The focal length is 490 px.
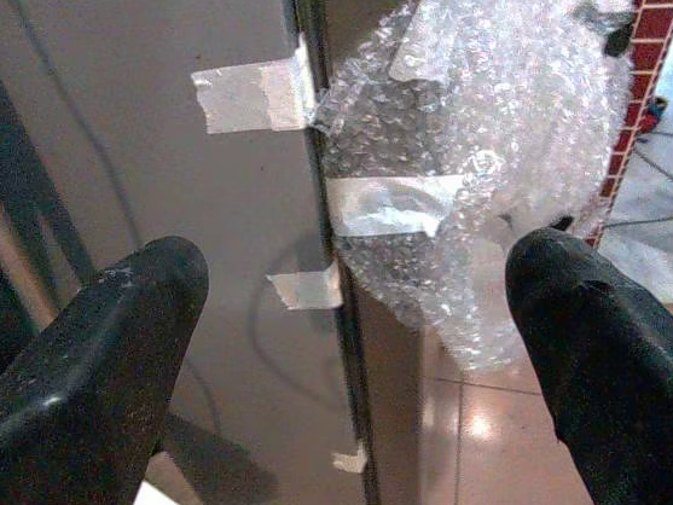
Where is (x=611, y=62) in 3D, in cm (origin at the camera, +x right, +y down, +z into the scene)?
(15.8, -11.0, 28.5)

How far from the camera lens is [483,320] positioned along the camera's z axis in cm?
38.0

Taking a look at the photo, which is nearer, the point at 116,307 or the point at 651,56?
the point at 116,307

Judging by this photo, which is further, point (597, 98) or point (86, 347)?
point (597, 98)

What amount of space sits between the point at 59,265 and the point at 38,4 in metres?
0.227

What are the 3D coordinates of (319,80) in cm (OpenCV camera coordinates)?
(-0.9, -8.9, 25.3)

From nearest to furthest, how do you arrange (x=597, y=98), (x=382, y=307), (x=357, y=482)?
(x=597, y=98) → (x=382, y=307) → (x=357, y=482)

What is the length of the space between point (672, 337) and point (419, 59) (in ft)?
0.634

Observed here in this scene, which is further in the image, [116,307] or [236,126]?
[236,126]

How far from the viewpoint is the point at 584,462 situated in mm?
74

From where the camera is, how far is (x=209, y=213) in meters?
0.339

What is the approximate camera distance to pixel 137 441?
71mm

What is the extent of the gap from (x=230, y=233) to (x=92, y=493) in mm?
293

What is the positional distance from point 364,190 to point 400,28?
0.300ft

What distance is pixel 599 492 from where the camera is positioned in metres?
0.070

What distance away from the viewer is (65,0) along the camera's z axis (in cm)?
25.7

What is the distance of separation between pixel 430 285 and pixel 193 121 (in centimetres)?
17.4

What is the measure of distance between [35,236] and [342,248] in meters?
0.263

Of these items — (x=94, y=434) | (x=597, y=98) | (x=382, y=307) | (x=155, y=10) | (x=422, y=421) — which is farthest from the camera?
(x=422, y=421)

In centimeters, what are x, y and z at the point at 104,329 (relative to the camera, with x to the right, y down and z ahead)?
(-3.1, 1.0, 6.5)

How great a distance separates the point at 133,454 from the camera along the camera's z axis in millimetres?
71

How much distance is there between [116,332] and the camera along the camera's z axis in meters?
0.065

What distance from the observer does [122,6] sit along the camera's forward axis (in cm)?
25.2
